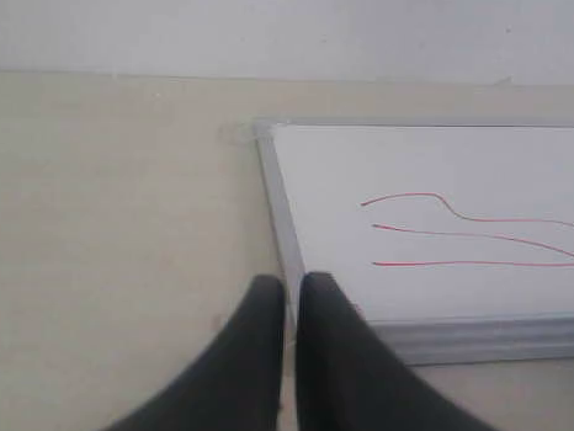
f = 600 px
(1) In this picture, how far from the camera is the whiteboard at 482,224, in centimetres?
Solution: 45.6 cm.
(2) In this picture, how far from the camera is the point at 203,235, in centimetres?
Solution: 43.9 cm.
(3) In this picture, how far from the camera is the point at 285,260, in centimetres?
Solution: 40.8 cm.
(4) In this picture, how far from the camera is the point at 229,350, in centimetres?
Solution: 8.6 cm.
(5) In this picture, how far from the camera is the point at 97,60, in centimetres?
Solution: 66.4 cm.
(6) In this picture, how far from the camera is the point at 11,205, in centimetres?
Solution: 45.6 cm.
